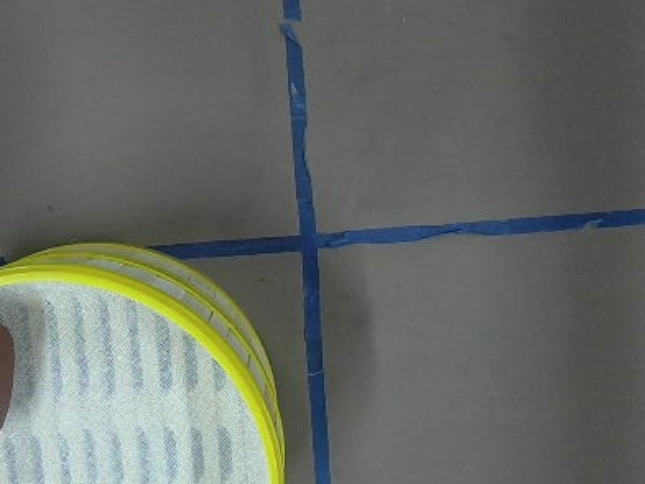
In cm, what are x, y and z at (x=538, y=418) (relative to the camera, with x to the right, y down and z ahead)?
(13.9, 11.4, 50.0)

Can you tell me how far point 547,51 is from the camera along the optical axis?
0.48 metres

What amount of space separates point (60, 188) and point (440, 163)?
234mm

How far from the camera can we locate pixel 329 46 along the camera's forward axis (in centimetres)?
46.8

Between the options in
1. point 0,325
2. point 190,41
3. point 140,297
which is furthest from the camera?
point 190,41

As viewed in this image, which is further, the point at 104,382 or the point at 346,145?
the point at 346,145

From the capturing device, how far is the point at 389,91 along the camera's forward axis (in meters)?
0.47

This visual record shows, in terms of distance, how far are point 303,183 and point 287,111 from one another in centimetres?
4.5

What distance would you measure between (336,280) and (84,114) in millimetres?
185

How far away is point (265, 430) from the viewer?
0.36 m

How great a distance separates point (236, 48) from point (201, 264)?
132 mm

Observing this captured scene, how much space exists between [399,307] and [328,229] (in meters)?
0.07

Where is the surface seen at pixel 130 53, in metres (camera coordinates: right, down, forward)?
(-0.115, -0.113, 0.458)

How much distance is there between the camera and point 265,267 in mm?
477

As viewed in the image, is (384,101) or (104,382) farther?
(384,101)

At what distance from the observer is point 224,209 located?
47.1 cm

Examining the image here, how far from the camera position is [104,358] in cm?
39.3

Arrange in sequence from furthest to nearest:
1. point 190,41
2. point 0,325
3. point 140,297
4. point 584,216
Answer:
1. point 584,216
2. point 190,41
3. point 0,325
4. point 140,297

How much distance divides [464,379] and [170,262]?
0.661 feet

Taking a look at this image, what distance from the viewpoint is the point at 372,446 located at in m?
0.49

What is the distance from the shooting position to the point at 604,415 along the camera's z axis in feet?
1.65

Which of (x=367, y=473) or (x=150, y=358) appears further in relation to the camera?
(x=367, y=473)

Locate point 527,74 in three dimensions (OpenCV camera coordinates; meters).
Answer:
(0.124, -0.101, 0.480)
